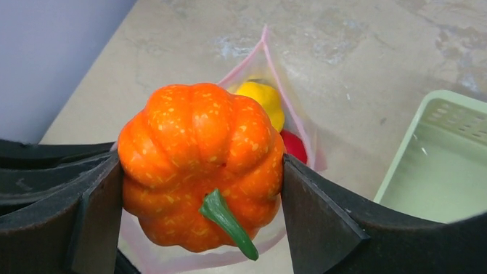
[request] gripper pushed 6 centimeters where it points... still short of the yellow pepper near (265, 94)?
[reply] Yes
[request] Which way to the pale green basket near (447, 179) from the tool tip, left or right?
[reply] Right, that's it.
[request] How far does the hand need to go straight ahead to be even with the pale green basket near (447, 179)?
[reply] Roughly 10.5 centimeters ahead of the tips.
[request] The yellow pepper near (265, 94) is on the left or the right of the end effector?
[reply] Right for the yellow pepper near (265, 94).
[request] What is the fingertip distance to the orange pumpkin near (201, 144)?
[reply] Looks like 2.6 centimeters.
